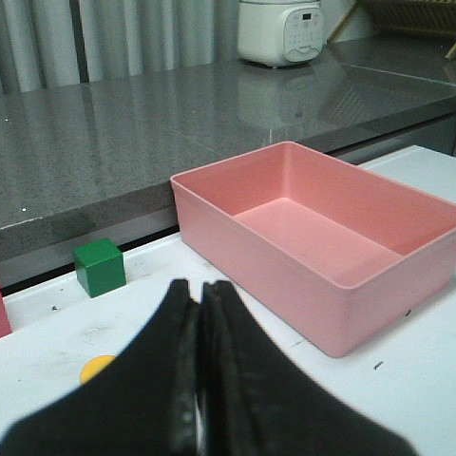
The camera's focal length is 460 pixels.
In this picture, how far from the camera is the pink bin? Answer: 0.677 m.
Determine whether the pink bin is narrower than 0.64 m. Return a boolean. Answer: True
